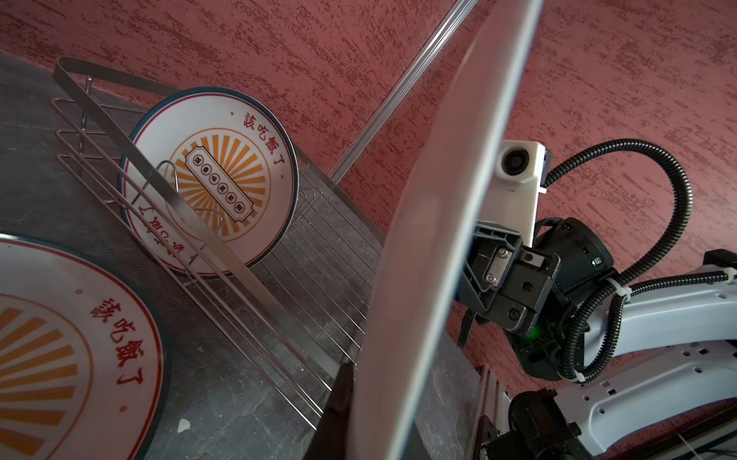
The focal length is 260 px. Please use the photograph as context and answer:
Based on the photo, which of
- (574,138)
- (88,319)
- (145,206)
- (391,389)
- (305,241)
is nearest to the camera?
(391,389)

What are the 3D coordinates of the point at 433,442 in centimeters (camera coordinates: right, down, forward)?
(9.8, 28.8, 37.3)

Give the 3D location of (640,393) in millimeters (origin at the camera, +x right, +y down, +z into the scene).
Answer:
(334, 187, 314)

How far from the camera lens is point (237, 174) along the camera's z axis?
271 millimetres

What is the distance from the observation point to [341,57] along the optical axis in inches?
25.11

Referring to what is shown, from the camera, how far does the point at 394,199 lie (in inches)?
33.51

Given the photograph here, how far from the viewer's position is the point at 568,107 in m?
0.638

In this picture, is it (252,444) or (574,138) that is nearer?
(252,444)

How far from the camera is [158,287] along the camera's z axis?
25.6cm

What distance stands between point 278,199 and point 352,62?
552 millimetres

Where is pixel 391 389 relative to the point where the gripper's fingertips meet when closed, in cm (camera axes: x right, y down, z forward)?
(0.6, -1.9, -4.0)

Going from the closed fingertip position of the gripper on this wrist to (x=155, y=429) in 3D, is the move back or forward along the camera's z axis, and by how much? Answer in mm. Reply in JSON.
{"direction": "forward", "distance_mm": 67}

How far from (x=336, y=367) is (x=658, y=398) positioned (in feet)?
1.284

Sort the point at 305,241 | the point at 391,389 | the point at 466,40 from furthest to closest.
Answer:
the point at 466,40 → the point at 305,241 → the point at 391,389

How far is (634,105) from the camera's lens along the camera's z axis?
580mm

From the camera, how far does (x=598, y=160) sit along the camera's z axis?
0.607 m

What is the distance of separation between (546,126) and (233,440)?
32.68 inches

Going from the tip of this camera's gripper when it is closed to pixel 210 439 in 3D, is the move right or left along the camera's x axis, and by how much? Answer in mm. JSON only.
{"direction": "left", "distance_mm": 122}

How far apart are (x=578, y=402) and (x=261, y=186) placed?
1.571 ft

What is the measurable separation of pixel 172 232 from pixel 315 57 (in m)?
0.503

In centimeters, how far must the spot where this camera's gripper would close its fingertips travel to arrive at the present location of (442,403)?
44.8

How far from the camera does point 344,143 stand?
0.877 m

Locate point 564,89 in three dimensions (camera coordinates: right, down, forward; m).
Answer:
(0.495, -0.325, 0.644)

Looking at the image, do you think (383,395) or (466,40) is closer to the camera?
(383,395)

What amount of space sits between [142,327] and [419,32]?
868mm

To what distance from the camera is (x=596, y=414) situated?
327mm
